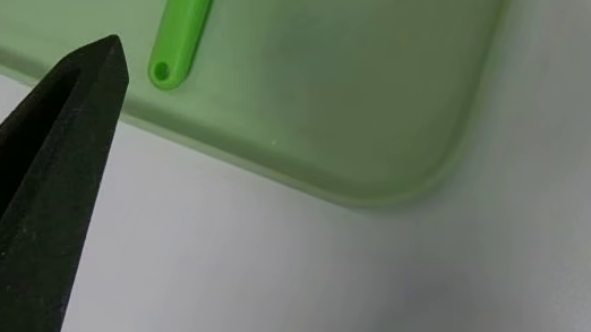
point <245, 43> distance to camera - 25.3 cm
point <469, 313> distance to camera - 22.9 cm
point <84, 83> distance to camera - 10.7 cm
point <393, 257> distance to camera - 23.7 cm
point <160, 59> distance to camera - 25.3 cm
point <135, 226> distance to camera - 26.9 cm
